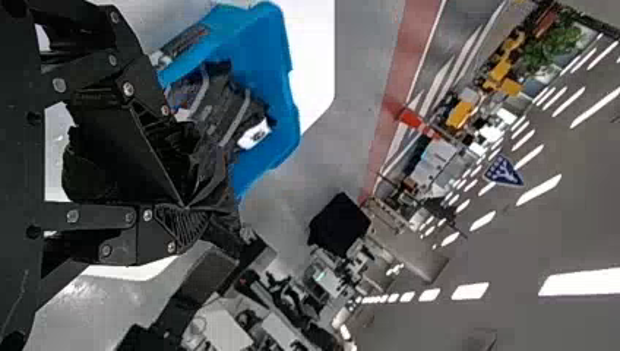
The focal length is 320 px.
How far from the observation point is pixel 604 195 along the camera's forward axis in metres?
3.71

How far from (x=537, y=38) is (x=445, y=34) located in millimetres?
5956

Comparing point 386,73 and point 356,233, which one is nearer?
point 386,73

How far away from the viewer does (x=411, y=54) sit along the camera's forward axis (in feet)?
12.18

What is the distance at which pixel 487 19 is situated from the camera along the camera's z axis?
575.5cm

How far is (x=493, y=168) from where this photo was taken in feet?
13.90

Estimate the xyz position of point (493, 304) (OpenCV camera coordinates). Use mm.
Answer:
(2421, 1730, 4148)

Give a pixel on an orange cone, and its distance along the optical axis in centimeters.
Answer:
(417,122), 471.5 centimeters

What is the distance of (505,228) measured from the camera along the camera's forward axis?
532.8 centimetres

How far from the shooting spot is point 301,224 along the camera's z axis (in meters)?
4.99

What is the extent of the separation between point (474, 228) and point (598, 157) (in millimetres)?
2595

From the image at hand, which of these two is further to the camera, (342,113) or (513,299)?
(513,299)

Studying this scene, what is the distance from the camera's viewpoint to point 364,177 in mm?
6372

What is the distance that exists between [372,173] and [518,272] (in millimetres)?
3176

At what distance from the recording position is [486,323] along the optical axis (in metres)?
3.99

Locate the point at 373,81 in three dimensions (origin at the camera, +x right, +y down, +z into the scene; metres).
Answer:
(0.664, -0.980, 3.320)

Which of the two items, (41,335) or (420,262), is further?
(420,262)

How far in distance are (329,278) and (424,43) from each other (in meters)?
5.38
